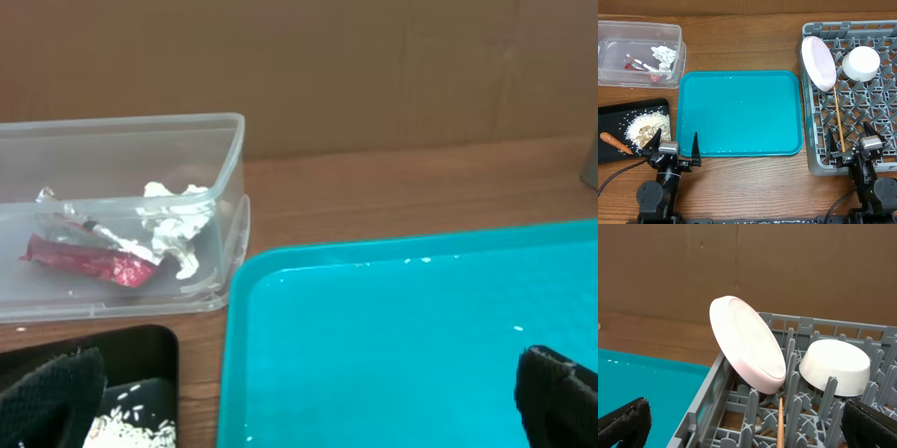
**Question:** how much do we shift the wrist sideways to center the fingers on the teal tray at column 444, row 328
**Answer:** right 0.100 m

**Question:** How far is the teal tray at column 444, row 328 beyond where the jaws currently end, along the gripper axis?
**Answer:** roughly 0.182 m

